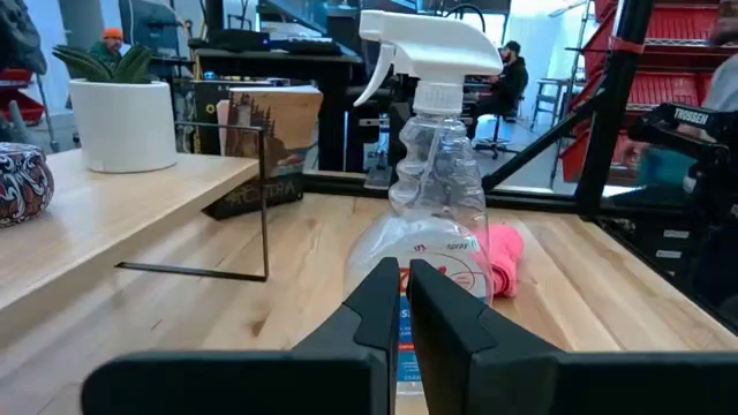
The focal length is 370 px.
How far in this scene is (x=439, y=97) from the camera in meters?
0.251

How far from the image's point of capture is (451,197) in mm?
268

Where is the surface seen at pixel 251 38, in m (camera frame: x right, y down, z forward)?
(-0.349, -0.500, 1.073)

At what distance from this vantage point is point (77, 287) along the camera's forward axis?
0.605 feet

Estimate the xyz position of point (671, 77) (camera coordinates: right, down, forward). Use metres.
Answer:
(2.385, -1.068, 2.945)

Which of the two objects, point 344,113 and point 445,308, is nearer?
point 445,308

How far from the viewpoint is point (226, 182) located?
0.340 metres

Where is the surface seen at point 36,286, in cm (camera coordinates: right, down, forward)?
(-15.6, 3.5, 17.2)

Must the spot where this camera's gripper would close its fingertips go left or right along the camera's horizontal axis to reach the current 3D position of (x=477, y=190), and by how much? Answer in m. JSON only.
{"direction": "right", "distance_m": 0.068}

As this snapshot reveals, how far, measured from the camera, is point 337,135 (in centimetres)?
113.1

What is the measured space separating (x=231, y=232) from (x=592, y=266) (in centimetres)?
55.8

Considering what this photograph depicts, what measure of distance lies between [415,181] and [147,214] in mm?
191

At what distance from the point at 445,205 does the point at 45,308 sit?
0.231 metres

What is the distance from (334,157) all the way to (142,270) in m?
0.738

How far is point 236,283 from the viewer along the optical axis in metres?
0.463

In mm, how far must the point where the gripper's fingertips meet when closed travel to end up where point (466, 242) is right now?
174

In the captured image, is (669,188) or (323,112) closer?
(669,188)

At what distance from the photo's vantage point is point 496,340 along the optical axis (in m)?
0.061

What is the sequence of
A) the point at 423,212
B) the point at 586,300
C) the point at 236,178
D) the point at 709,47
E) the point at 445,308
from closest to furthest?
the point at 445,308 → the point at 423,212 → the point at 236,178 → the point at 586,300 → the point at 709,47

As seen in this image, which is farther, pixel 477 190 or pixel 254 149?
pixel 254 149

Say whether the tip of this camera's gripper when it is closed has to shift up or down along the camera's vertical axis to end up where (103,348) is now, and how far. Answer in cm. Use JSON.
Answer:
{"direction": "down", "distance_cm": 10.9}

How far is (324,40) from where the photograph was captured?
103.4cm

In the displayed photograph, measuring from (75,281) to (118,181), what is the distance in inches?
6.42

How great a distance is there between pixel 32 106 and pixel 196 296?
168.43 inches

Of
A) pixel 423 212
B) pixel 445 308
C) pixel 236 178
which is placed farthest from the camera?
pixel 236 178

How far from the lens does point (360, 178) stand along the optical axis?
2.803 ft

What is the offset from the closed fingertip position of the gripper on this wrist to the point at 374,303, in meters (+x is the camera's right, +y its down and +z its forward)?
(-0.010, -0.001, -0.035)
